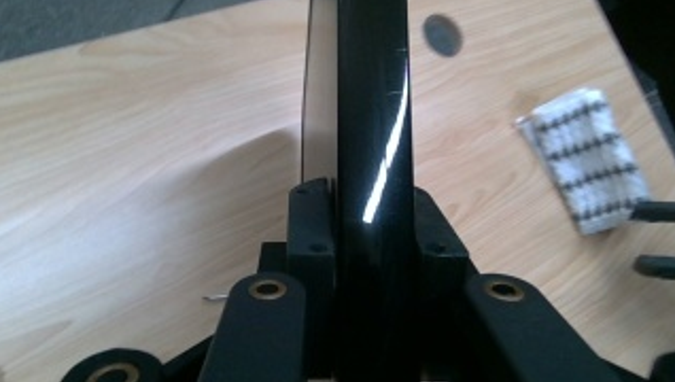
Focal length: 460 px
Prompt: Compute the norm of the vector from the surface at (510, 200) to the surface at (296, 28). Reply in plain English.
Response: Measured point to point, the surface at (510, 200) and the surface at (296, 28) are 0.271 m apart.

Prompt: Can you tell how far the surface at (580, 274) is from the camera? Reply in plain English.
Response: The camera's distance to the surface at (580, 274) comes out to 0.492 m.

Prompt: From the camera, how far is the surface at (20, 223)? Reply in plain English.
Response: The camera's distance to the surface at (20, 223) comes out to 0.308 m.

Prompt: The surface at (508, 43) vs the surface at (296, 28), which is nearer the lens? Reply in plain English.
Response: Of the surface at (508, 43) and the surface at (296, 28), the shallower in depth is the surface at (296, 28).

